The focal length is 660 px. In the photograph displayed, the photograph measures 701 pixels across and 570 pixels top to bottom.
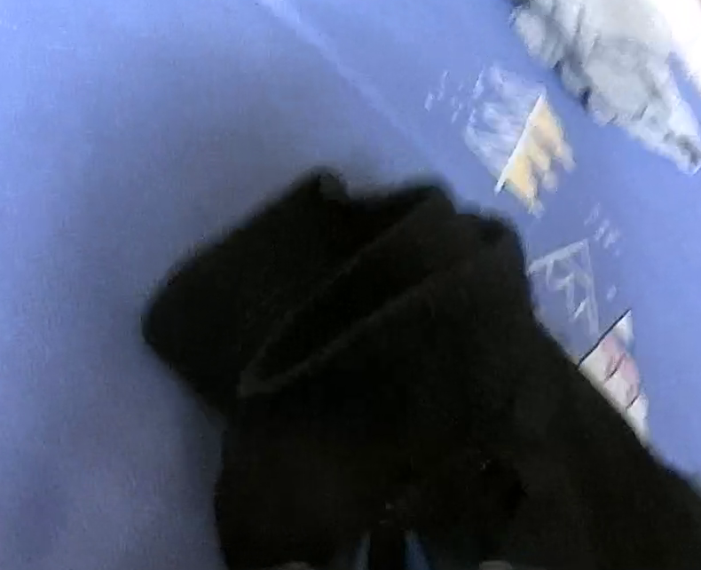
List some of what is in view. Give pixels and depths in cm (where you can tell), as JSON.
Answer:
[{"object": "blue sheet", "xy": [43, 236], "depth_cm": 19.3}, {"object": "black pants", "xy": [425, 378]}, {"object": "crumpled grey garment", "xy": [602, 32], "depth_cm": 43.6}]

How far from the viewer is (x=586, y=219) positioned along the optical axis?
1.381 feet

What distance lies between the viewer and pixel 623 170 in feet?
1.64

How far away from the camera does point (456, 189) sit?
0.34 m

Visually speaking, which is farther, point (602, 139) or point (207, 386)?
point (602, 139)

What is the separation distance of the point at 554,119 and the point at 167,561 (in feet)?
1.30

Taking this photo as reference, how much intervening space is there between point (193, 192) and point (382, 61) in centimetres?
16.0

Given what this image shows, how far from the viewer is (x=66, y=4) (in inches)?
9.26

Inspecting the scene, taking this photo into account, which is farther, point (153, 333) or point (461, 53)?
point (461, 53)

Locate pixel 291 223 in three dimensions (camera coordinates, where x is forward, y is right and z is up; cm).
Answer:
(23.8, -2.1, 2.3)

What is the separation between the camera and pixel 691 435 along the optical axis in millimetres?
400

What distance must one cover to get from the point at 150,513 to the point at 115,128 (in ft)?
0.45

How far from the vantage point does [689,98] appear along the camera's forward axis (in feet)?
2.42

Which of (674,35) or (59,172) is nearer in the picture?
(59,172)

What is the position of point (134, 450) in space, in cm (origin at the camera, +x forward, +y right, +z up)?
(18.2, -6.4, -4.7)

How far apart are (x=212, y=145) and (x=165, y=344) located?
89mm

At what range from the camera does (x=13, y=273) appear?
182 millimetres

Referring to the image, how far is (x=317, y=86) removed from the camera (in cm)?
30.4
